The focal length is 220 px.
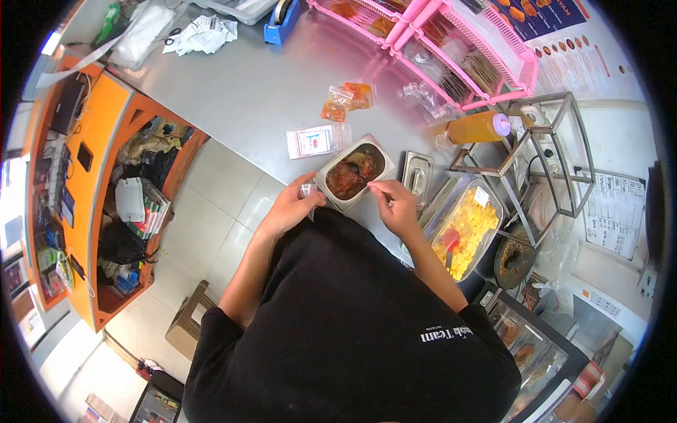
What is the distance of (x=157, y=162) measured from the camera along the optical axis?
45.78 inches

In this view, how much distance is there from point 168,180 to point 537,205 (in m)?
2.136

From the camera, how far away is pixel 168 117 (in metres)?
0.857

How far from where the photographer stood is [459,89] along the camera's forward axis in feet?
1.708

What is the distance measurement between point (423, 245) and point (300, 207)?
263 mm

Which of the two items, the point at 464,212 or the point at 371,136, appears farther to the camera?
the point at 464,212

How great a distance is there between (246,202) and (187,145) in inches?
23.16

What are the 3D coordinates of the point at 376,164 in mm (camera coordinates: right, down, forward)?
(121, -137, 571)

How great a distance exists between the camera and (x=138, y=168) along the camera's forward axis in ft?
3.838

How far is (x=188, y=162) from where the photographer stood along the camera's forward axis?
1.254 metres

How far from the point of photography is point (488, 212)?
56.9 centimetres

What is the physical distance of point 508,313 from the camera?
609 mm

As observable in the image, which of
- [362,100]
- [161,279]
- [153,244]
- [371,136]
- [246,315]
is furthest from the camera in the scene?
[161,279]

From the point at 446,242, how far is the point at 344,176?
34.6cm

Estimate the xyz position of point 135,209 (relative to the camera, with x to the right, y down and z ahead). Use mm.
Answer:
(-1326, -37, 1014)

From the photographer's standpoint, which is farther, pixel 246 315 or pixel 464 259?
pixel 464 259

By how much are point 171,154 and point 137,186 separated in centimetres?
33.4

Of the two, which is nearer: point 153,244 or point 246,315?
point 246,315

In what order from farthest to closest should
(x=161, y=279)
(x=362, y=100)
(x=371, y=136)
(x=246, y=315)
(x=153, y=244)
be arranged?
(x=161, y=279), (x=153, y=244), (x=362, y=100), (x=371, y=136), (x=246, y=315)

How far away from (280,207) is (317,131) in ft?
0.877

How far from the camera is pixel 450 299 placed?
15.19 inches

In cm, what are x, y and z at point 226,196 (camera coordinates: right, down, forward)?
(-77.6, -13.7, 146.1)

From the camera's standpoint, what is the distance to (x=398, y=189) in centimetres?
41.7
